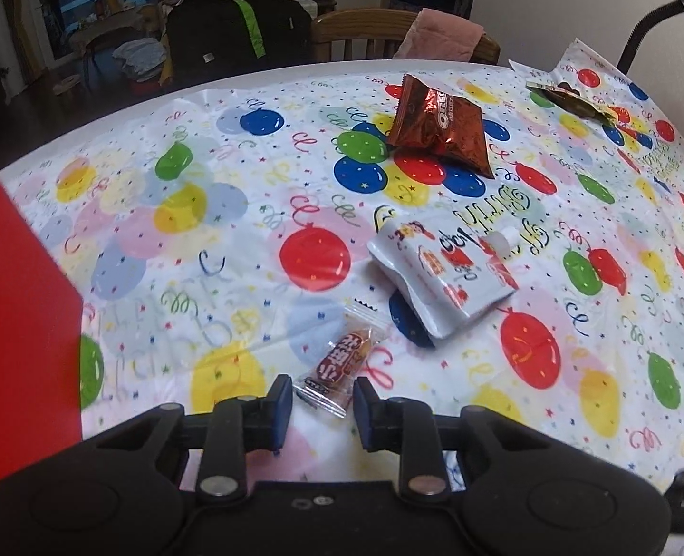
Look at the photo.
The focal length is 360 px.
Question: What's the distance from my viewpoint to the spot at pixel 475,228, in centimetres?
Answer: 24.6 centimetres

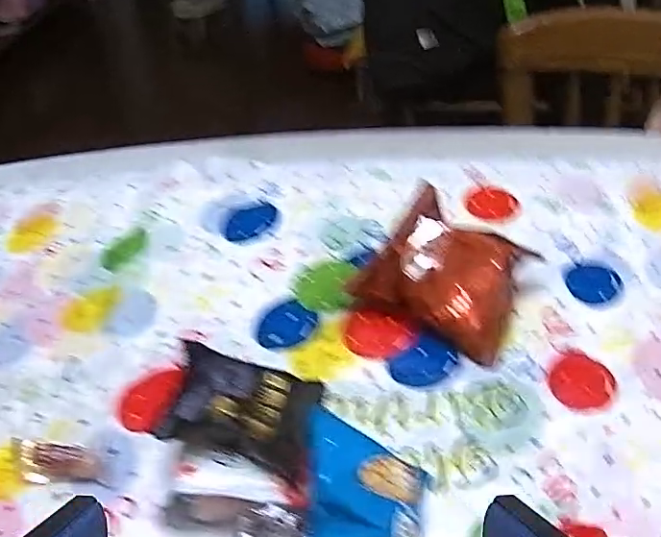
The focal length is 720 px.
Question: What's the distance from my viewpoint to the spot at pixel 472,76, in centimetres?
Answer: 187.1 centimetres

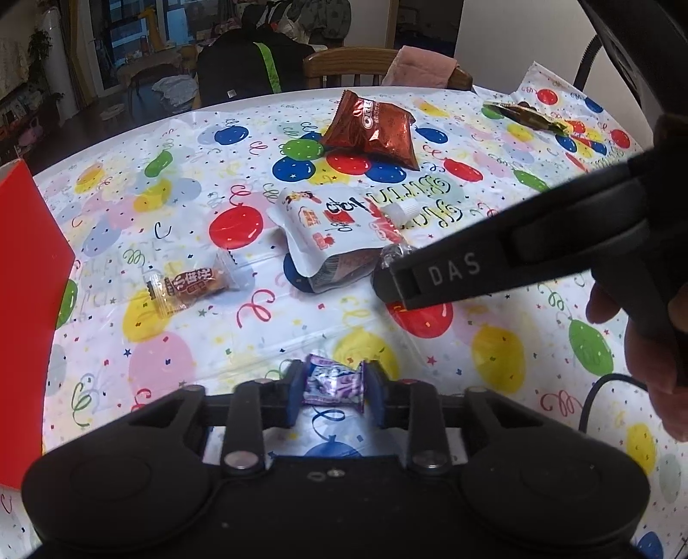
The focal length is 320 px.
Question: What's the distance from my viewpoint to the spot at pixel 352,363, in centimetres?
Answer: 17.2 centimetres

